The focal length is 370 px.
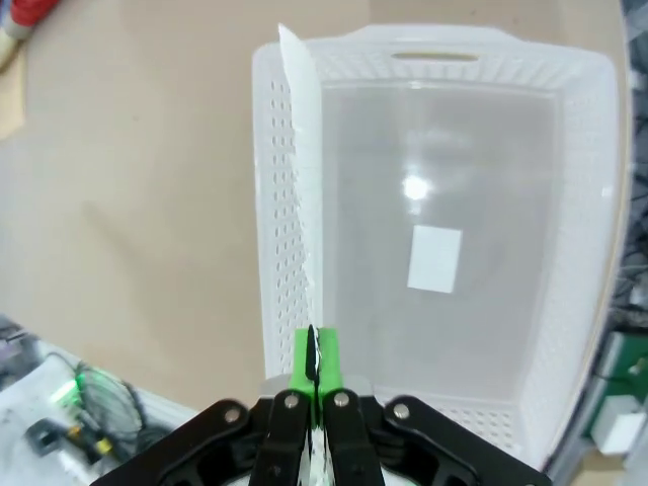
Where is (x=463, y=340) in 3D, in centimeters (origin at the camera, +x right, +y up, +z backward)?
(11.3, -7.2, -27.8)

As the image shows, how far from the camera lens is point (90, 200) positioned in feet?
1.24

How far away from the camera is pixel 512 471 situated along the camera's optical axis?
65mm

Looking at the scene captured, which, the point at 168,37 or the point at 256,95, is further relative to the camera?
the point at 168,37

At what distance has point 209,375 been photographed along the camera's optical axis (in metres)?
0.38

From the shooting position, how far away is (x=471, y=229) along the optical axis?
0.26 meters

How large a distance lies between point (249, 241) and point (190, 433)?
0.802 feet

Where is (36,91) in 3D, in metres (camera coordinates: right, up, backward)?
(-0.412, 0.231, -0.376)

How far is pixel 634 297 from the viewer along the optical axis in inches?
34.23

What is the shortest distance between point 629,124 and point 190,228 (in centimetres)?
38.7

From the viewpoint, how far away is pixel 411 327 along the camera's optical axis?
0.949 feet

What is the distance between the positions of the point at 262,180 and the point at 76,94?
13.04 inches

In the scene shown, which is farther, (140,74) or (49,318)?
(49,318)

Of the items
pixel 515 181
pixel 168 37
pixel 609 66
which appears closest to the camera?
pixel 609 66

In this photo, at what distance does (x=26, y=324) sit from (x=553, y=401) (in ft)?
2.62

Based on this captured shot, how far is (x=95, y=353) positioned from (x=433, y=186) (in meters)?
0.50

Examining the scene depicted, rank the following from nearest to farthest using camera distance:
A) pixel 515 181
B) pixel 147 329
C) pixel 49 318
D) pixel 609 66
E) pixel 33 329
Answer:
1. pixel 609 66
2. pixel 515 181
3. pixel 147 329
4. pixel 49 318
5. pixel 33 329

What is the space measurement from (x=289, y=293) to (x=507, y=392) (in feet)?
0.68

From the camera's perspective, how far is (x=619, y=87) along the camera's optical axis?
0.19 meters

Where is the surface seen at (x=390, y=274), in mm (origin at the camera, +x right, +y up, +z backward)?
(52, -18, -284)

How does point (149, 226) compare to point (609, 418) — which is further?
point (609, 418)

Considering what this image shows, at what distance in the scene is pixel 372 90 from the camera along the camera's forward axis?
0.827 feet

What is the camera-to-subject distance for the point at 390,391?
1.017ft
